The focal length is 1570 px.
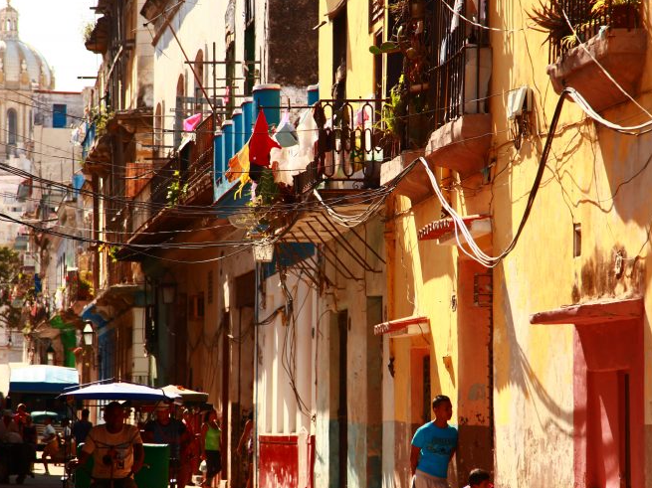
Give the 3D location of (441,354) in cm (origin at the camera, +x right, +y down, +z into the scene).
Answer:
(121, 115, 1639)

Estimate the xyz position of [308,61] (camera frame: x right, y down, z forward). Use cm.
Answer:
(-30, -308, 2645)

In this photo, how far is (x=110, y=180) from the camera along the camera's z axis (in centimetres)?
4680

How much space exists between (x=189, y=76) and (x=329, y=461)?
14.6 meters

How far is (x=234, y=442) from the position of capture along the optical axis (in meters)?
30.4

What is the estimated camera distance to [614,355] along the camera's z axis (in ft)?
39.1

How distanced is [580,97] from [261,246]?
418 inches

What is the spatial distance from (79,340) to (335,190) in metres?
39.7

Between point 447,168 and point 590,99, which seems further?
point 447,168

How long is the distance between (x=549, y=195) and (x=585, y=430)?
7.02 feet

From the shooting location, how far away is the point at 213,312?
108 feet

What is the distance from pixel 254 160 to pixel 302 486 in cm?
563

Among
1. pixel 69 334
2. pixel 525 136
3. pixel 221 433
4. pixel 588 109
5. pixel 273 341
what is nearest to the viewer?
pixel 588 109

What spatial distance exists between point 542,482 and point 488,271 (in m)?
2.65

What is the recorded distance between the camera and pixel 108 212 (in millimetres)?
45568

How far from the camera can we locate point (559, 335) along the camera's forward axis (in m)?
13.0

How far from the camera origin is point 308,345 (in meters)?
23.7

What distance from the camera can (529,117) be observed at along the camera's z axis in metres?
13.9

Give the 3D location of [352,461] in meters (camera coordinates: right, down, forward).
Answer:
(0.35, 2.82, 20.33)

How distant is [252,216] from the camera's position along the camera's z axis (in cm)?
2104

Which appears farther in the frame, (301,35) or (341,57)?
(301,35)

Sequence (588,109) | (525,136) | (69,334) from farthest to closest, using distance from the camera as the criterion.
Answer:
(69,334) > (525,136) > (588,109)

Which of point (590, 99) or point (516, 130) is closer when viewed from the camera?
point (590, 99)
